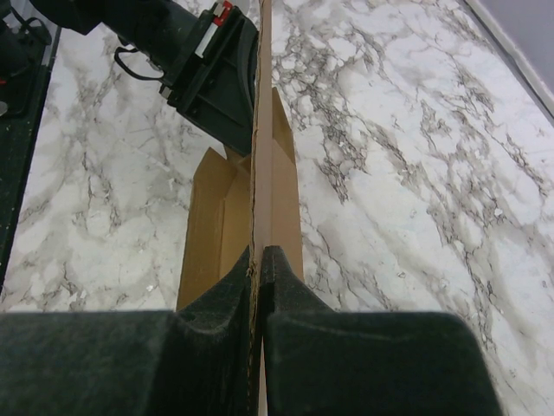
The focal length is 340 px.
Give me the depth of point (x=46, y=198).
15.8 inches
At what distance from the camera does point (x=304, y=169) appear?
16.9 inches
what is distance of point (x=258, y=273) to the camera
4.3 inches
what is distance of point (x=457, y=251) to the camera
14.8 inches
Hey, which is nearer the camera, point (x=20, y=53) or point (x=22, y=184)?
Point (x=22, y=184)
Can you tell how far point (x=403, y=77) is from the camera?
20.3 inches
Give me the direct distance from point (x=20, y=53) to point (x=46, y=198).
9.8 inches
